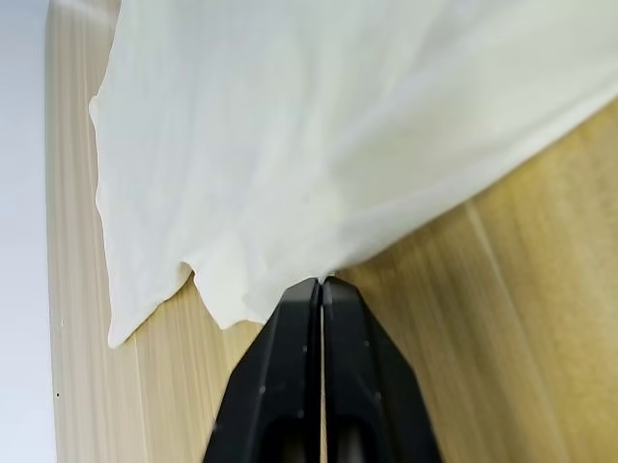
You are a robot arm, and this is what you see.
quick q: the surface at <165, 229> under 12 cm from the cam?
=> No
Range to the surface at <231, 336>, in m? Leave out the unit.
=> 0.151
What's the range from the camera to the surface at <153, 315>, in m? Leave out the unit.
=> 0.231
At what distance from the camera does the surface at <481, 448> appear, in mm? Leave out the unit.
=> 81
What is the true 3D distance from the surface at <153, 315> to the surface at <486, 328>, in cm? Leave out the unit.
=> 23.2
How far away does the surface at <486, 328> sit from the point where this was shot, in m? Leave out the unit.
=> 0.080
